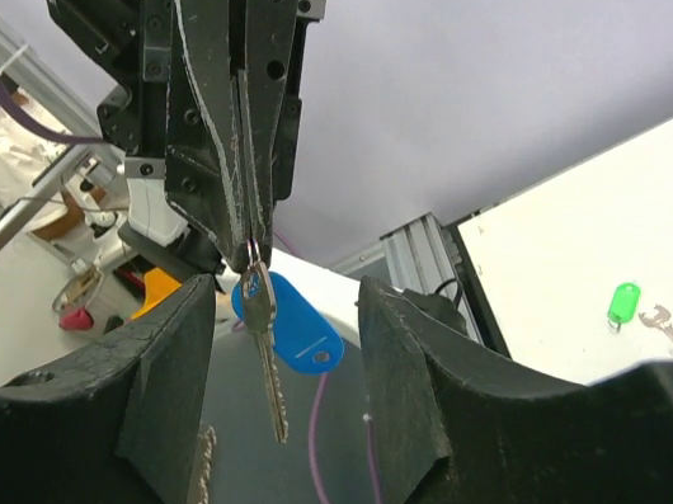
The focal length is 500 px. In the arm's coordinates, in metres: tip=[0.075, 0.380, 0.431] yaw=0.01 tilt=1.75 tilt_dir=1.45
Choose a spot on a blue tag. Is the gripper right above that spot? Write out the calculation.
Blue tag: pixel (296, 325)
Where the gripper would land: below the picture
Gap right in the picture ≈ -0.016 m
Gap up in the picture ≈ 0.012 m
Picture right, in the arm's axes = (cos(yaw), sin(yaw)) = (cos(0.01), sin(0.01)) = (1.000, 0.010)
Picture up, in the arm's axes = (-sin(yaw), cos(yaw)) = (-0.010, 1.000)
Move = gap right × picture right + gap up × picture up = -0.016 × (1.000, 0.010) + 0.012 × (-0.010, 1.000) = (-0.016, 0.012) m
Goal = tip + move = (0.075, 0.380) + (-0.016, 0.012) = (0.059, 0.392) m
Distance to move = √((-0.016)² + 0.012²) = 0.02000 m
Lined up (within 0.02 m)? 0.02000 ≥ 0.02, so no
